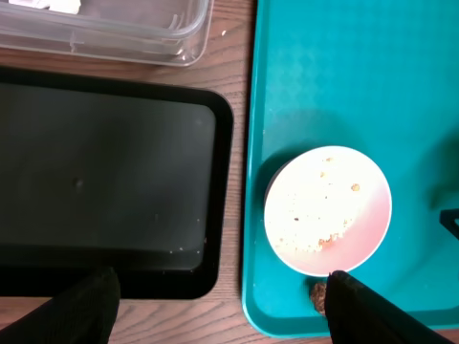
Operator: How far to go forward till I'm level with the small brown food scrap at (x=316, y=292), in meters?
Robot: Around 0.164 meters.
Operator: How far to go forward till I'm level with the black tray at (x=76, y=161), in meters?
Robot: Around 0.188 meters.
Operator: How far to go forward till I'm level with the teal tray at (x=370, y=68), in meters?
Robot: Around 0.258 meters.
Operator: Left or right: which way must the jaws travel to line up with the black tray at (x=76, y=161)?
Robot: Left.
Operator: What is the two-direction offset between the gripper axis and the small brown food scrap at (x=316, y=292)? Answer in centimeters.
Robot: Right: 9.7 centimeters; down: 18.1 centimeters.
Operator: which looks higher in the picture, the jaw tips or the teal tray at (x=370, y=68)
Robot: The teal tray at (x=370, y=68).
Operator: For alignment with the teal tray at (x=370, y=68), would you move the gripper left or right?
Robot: Right.
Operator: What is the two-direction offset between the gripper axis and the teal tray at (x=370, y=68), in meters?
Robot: Right: 0.149 meters; up: 0.030 meters.
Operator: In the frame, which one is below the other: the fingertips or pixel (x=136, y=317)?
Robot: Pixel (x=136, y=317).
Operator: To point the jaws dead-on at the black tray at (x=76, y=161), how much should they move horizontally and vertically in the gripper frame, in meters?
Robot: Left: 0.134 meters; down: 0.043 meters.
